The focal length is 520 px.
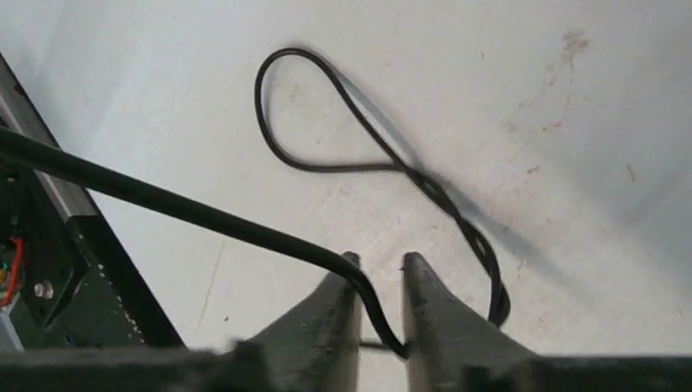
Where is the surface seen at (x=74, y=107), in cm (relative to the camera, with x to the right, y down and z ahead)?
(-20.1, -6.6, 40.0)

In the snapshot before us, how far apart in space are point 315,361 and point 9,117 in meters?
0.455

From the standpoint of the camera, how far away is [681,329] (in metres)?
0.181

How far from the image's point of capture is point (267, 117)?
11.58 inches

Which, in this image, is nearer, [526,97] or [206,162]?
[526,97]

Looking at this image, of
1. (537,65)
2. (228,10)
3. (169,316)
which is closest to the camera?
(537,65)

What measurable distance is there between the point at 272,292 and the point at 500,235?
0.133 meters

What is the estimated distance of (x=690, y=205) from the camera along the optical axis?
180mm

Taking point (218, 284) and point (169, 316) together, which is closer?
point (218, 284)

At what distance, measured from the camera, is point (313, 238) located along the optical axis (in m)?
0.274

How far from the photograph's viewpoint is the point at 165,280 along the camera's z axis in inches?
13.43

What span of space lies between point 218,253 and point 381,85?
0.463 feet

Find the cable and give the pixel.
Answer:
[168, 201]

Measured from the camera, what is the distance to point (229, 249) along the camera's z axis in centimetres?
30.9

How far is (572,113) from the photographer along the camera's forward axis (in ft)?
0.669

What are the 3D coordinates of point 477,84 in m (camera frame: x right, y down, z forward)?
(0.058, -0.049, 0.227)

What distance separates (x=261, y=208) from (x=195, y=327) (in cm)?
9.1

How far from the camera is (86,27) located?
393 millimetres
